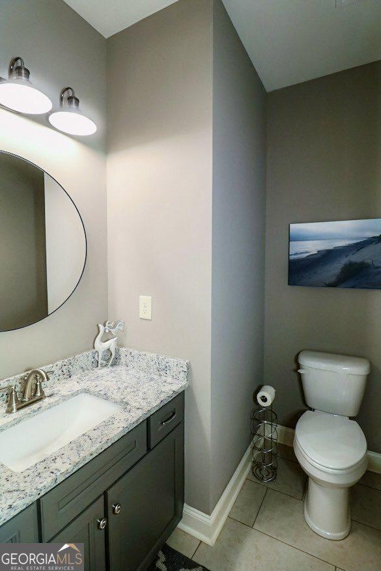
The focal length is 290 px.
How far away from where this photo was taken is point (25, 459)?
1102 millimetres

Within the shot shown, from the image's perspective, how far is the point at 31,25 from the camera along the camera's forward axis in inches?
50.6

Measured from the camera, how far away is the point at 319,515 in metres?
1.55

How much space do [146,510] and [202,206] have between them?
139 centimetres

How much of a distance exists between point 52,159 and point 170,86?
0.71 m

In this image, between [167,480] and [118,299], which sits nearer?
[167,480]

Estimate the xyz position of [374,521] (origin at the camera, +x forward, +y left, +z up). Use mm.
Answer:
(1620, -1047, -1340)

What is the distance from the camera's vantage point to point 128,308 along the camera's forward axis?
5.47 feet

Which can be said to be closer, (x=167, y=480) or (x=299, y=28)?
(x=167, y=480)

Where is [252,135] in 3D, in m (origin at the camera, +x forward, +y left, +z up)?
(1.93, -0.42, 1.01)

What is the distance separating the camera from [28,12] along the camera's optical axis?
1.27 meters

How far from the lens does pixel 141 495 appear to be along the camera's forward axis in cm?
119

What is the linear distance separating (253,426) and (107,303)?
1.41 metres

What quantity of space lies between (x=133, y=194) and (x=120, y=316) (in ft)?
2.33

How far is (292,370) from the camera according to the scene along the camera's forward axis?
2223mm

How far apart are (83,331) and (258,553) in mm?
1456

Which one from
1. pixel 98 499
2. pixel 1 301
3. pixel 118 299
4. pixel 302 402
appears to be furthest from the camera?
pixel 302 402

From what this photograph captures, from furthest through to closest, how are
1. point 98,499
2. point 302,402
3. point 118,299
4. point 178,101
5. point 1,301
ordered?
point 302,402 → point 118,299 → point 178,101 → point 1,301 → point 98,499

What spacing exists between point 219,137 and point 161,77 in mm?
460

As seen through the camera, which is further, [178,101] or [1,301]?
[178,101]

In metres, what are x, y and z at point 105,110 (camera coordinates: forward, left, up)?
(1.68, 0.50, 1.03)

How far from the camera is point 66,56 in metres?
1.45

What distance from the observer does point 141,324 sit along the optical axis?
162 cm
